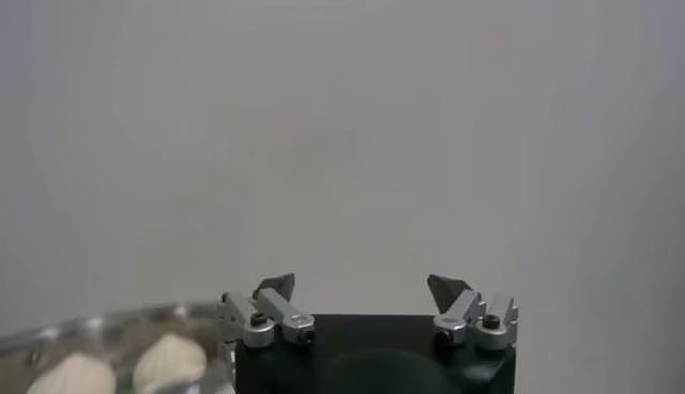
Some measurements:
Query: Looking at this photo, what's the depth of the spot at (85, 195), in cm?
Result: approximately 61 cm
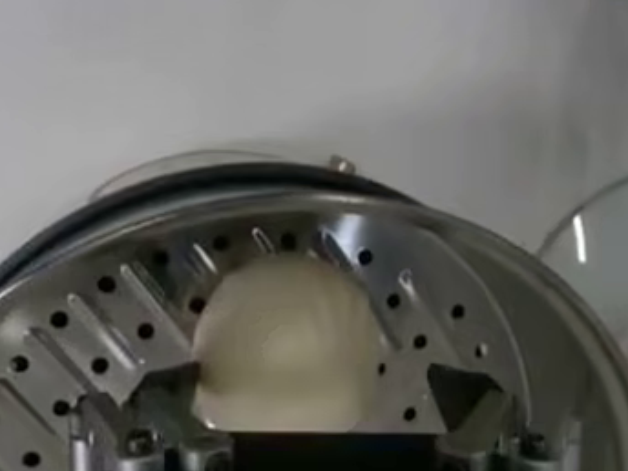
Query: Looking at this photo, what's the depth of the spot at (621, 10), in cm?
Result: approximately 44 cm
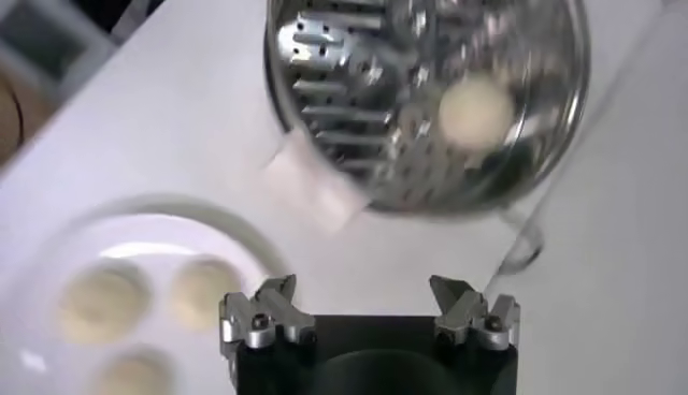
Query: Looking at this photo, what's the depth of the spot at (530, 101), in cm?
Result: approximately 36 cm
